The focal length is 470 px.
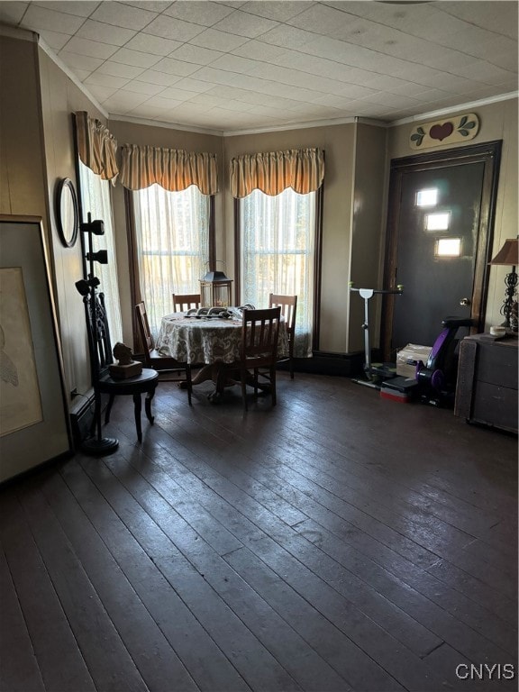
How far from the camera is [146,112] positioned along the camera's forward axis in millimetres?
4664

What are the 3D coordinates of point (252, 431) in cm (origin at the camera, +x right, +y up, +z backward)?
(-5, -67, -369)

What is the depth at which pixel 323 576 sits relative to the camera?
81.9 inches

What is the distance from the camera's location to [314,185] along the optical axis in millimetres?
5008

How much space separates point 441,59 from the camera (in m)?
3.22

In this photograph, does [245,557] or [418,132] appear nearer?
[245,557]

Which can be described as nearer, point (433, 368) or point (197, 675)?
point (197, 675)

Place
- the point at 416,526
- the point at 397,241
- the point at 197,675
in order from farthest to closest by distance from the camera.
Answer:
1. the point at 397,241
2. the point at 416,526
3. the point at 197,675

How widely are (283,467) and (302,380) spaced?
6.78 feet

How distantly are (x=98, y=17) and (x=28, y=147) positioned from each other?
88 cm

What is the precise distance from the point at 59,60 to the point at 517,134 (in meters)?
3.65

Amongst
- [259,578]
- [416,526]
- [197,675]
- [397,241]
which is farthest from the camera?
[397,241]

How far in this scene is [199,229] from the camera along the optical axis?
541 cm

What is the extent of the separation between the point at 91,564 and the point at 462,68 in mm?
3951

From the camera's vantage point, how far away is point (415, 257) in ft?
16.0

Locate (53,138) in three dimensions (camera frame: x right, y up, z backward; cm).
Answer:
(-141, 143, -323)

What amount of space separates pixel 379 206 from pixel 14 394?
4.02m

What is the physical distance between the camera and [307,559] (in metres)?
2.19

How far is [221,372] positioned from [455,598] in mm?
2807

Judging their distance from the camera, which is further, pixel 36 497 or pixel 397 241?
pixel 397 241

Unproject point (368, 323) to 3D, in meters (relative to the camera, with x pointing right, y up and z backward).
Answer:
(1.16, 0.23, -4.99)

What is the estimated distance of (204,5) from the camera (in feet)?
8.25

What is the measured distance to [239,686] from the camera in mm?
1562
